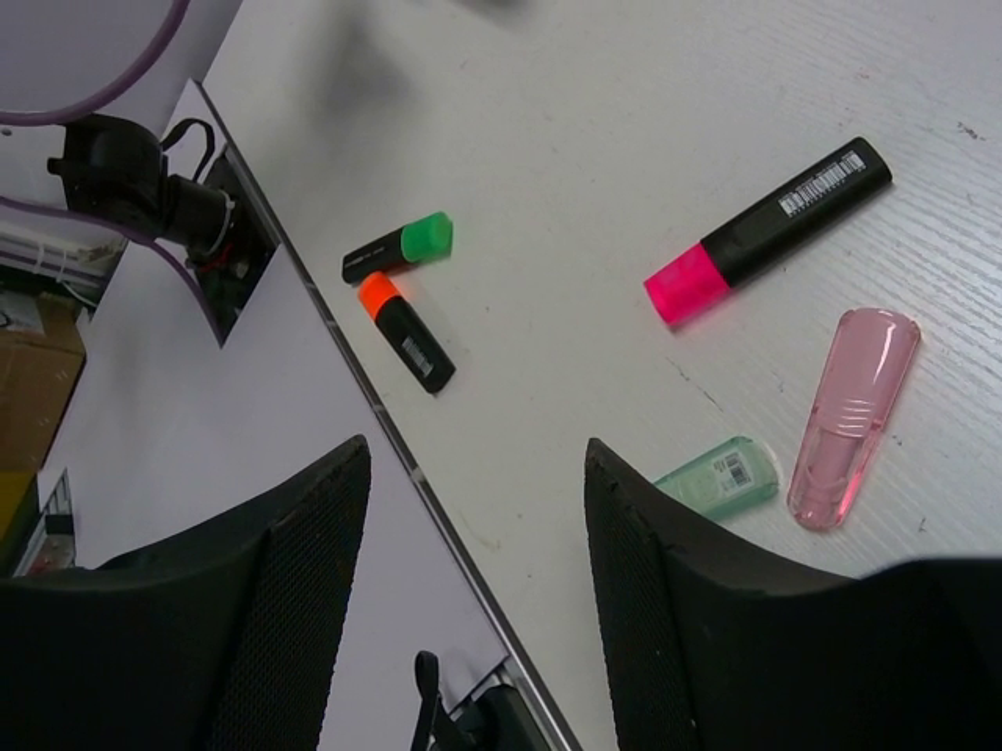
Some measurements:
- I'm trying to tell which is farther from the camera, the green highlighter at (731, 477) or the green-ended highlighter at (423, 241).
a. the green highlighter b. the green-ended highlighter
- b. the green-ended highlighter
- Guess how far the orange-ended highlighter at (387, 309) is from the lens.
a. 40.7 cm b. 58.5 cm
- a. 40.7 cm
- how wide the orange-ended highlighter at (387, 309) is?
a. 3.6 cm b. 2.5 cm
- b. 2.5 cm
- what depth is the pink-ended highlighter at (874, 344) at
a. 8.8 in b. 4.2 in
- a. 8.8 in
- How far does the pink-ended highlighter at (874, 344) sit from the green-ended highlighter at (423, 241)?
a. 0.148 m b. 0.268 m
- b. 0.268 m
